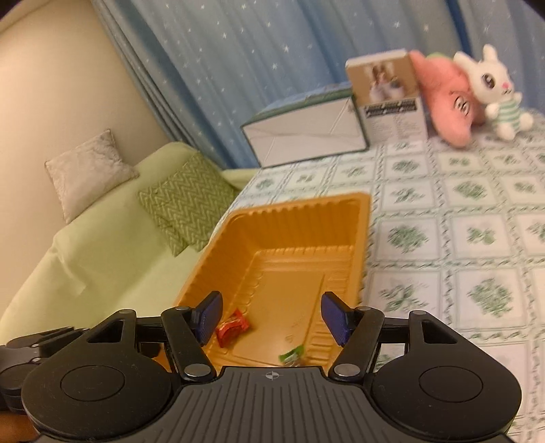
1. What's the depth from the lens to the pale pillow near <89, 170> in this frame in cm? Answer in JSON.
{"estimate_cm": 102.1}
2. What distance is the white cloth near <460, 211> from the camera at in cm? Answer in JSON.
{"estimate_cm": 27.2}
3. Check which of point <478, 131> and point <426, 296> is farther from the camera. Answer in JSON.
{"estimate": "point <478, 131>"}
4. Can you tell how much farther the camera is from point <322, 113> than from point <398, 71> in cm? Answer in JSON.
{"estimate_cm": 11.2}
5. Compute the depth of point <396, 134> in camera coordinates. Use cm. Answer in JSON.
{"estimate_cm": 45.6}
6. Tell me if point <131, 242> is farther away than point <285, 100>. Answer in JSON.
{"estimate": true}
